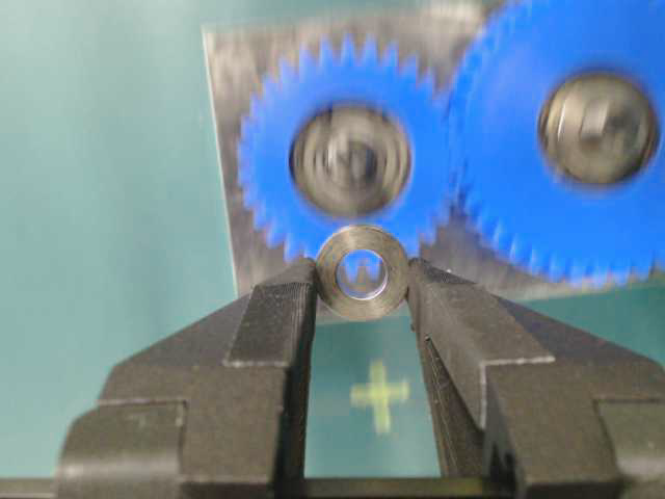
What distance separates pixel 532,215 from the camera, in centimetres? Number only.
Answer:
18.8
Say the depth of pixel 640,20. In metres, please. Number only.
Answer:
0.181
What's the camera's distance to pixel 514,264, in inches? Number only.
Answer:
9.3
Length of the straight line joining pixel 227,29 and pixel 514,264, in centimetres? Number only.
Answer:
13.4
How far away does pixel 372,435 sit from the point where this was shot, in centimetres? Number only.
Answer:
26.3
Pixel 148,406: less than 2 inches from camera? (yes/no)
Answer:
No.
